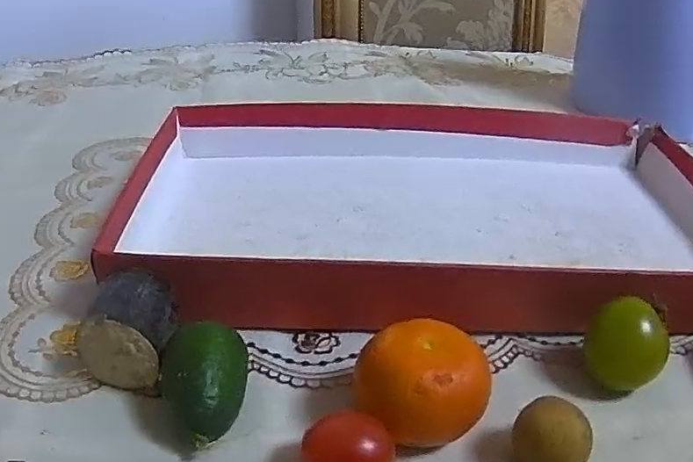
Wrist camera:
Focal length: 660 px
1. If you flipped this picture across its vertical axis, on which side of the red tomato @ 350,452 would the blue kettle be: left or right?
left
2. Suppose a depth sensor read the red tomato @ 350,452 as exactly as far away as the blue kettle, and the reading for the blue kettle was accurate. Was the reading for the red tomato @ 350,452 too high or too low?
too high
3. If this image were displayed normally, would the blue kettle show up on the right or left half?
right
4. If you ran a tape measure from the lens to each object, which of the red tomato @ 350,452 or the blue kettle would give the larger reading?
the blue kettle
